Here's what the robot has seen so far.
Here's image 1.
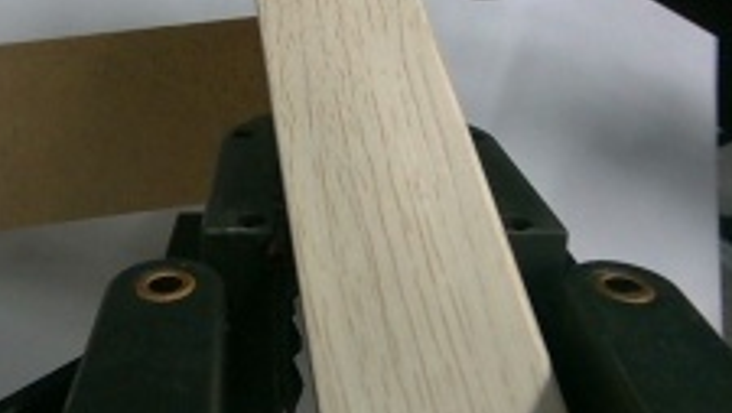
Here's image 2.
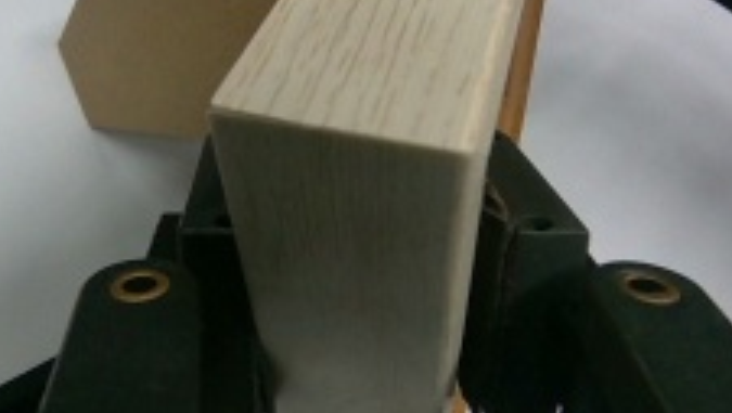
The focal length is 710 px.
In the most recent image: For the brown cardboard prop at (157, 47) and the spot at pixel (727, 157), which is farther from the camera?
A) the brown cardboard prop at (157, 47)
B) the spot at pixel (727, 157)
B

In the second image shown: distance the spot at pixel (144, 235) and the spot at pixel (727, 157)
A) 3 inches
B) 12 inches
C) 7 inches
B

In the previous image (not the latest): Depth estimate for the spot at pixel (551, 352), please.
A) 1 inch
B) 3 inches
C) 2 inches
B

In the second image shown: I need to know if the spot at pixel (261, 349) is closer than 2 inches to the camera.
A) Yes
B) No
B

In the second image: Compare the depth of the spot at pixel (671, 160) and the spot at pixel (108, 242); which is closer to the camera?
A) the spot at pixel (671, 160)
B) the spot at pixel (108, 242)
B

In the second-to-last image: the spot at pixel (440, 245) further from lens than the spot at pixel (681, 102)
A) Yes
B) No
B

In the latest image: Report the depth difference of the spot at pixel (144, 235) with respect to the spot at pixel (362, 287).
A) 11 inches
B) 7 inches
B

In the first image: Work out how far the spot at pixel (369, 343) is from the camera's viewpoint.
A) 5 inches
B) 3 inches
B

